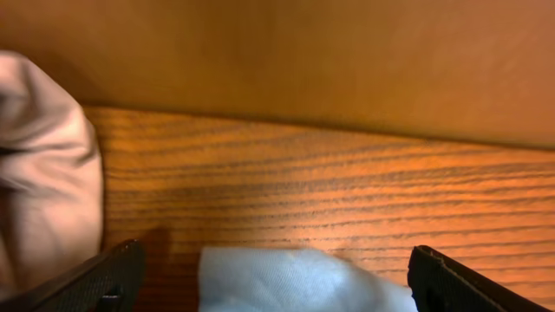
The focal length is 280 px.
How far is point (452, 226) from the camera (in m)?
0.146
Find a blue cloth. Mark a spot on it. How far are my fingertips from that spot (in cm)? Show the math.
Where the fingertips would meet: at (275, 256), depth ≈ 9.5 cm
Blue cloth: at (253, 280), depth ≈ 12.8 cm
Ahead = object depth − fingertip depth = 12.8 − 9.5 = 3.3 cm
Right of the fingertips ≈ -1.0 cm
Down from the fingertips ≈ 2.3 cm
Straight-line distance = √(ahead² + right² + down²) = √(3.3² + (-1.0)² + 2.3²) = 4.1 cm
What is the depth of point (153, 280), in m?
0.126
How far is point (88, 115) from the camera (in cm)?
15.2
